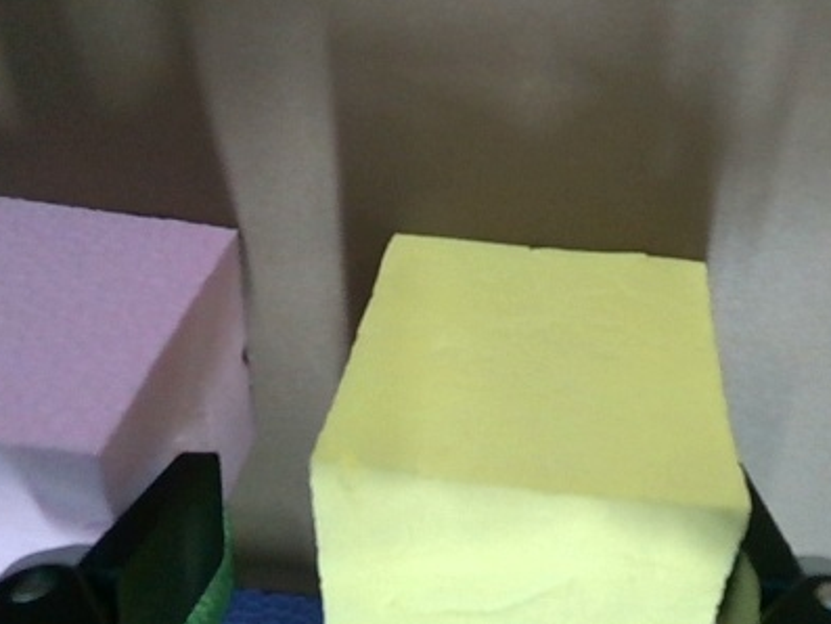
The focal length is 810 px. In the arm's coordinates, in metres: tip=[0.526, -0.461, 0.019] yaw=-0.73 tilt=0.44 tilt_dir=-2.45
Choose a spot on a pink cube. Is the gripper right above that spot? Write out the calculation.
Pink cube: at (36, 363)
Spot straight below the gripper: (462, 502)
Offset right in the image ≈ -0.066 m
Offset up in the image ≈ 0.047 m
Image right, in the arm's axes = (cos(yaw), sin(yaw)) = (cos(-0.73), sin(-0.73)) = (0.745, -0.667)
Image up, in the arm's axes = (-sin(yaw), cos(yaw)) = (0.667, 0.745)
Move = offset right × image right + offset up × image up = -0.066 × (0.745, -0.667) + 0.047 × (0.667, 0.745) = (-0.018, 0.079) m
Target = tip + move = (0.526, -0.461) + (-0.018, 0.079) = (0.508, -0.382) m
Distance to move = √((-0.018)² + 0.079²) = 0.081 m
Lined up (within 0.02 m)? 0.081 ≥ 0.02, so no
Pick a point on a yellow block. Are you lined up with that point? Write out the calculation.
Yellow block: at (528, 470)
Spot straight below the gripper: (462, 502)
Offset right in the image ≈ 0.015 m
Offset up in the image ≈ 0.043 m
Image right, in the arm's axes = (cos(yaw), sin(yaw)) = (cos(-0.73), sin(-0.73)) = (0.745, -0.667)
Image up, in the arm's axes = (-sin(yaw), cos(yaw)) = (0.667, 0.745)
Move = offset right × image right + offset up × image up = 0.015 × (0.745, -0.667) + 0.043 × (0.667, 0.745) = (0.040, 0.022) m
Target = tip + move = (0.526, -0.461) + (0.040, 0.022) = (0.566, -0.439) m
Distance to move = √(0.040² + 0.022²) = 0.046 m
Lined up (within 0.02 m)? 0.046 ≥ 0.02, so no
